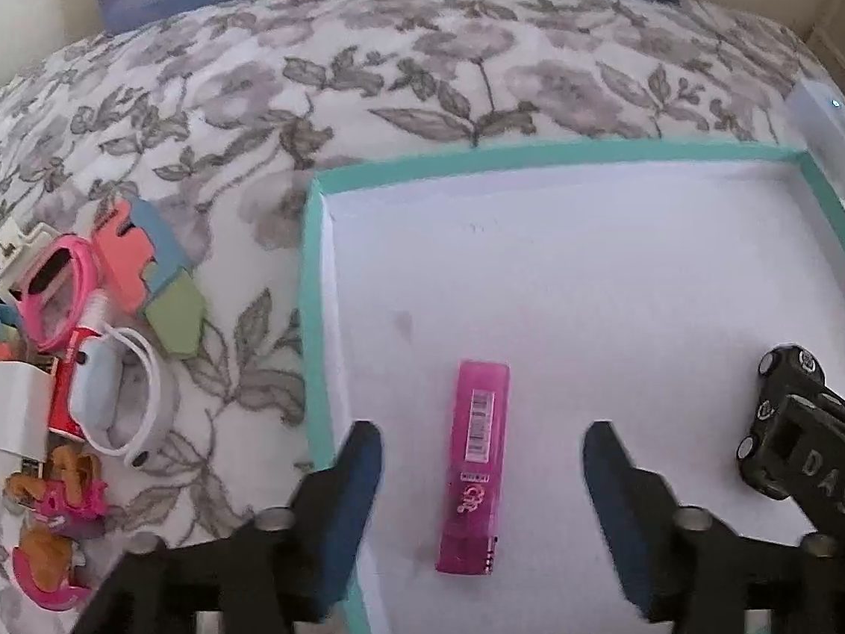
Operator: Quick check: width of the pink lighter?
Robot: 1.9 centimeters
Operator: When you look at this photo, can you tell me which of the two, the tray or the grey floral cloth, is positioned farther away from the camera that took it?
Robot: The grey floral cloth
